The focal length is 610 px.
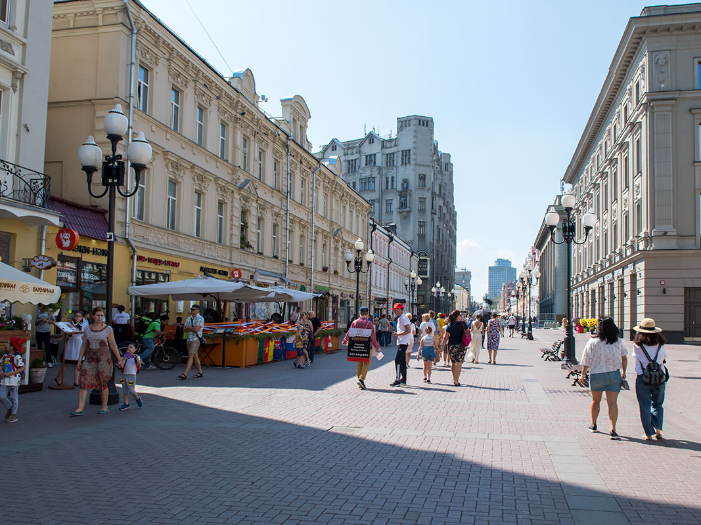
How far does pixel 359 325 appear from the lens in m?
13.2

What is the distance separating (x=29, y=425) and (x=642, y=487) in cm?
796

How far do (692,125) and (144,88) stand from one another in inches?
1061

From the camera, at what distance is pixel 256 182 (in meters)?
31.7

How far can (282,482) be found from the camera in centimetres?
599

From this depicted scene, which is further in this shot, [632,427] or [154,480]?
[632,427]

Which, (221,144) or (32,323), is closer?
(32,323)

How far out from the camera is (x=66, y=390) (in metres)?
12.4

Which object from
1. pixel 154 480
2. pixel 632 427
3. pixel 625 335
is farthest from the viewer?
pixel 625 335

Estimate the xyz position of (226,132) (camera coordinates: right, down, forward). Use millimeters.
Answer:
(-5863, -6131, 29057)

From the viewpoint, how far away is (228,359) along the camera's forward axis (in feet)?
58.3

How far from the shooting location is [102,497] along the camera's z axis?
5497 mm

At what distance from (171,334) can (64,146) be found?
26.1ft

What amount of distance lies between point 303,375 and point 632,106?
29.2 meters

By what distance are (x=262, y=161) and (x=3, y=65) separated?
1842 centimetres

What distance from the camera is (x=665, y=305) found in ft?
103

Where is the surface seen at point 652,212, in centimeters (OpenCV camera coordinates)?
(1598, -262, 3197)

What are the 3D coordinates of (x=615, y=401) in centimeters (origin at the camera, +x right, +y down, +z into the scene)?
(354, 186, 810)

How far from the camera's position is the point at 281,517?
4945 millimetres

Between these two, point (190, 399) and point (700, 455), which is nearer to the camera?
point (700, 455)

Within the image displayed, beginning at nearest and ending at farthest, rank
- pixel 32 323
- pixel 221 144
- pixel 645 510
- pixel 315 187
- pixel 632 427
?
pixel 645 510
pixel 632 427
pixel 32 323
pixel 221 144
pixel 315 187

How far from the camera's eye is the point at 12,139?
50.8 feet

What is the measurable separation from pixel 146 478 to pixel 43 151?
12650 millimetres
